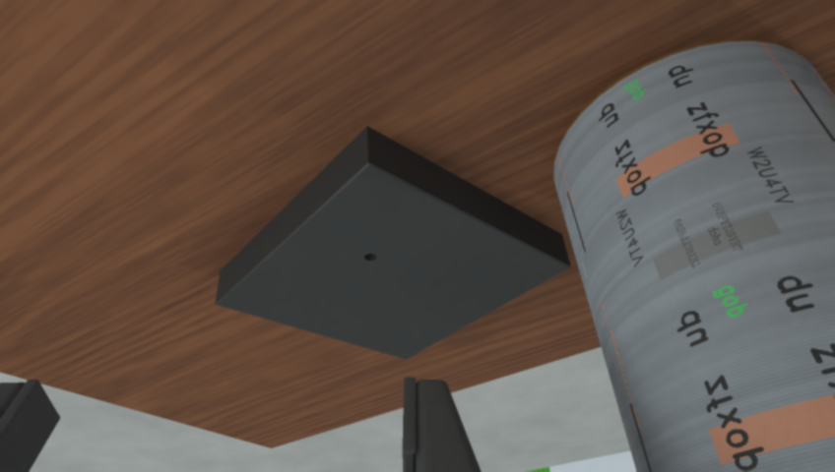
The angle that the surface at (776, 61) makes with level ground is 90°.
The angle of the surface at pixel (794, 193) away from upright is 0°.
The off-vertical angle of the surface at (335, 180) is 0°.
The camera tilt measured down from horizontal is 36°.
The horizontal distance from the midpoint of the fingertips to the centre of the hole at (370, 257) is 2 inches.
